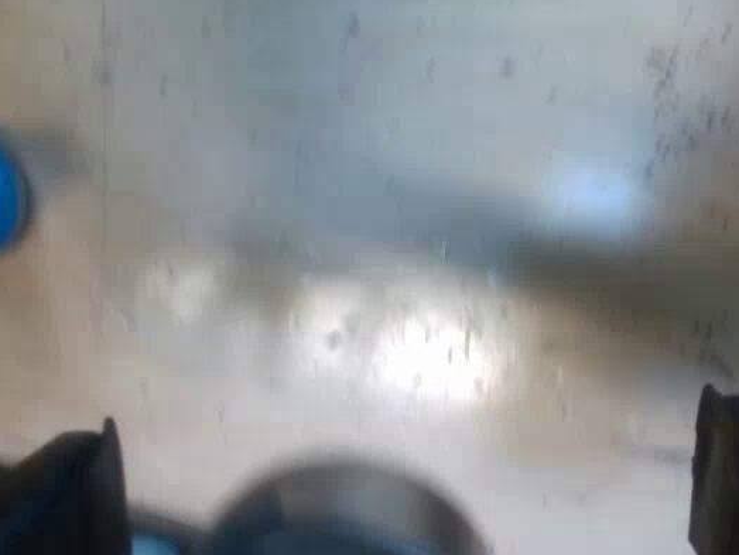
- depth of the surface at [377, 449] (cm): 29.3
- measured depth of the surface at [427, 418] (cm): 28.6
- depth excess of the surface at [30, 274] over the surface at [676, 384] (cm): 8.3
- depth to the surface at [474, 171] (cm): 27.1
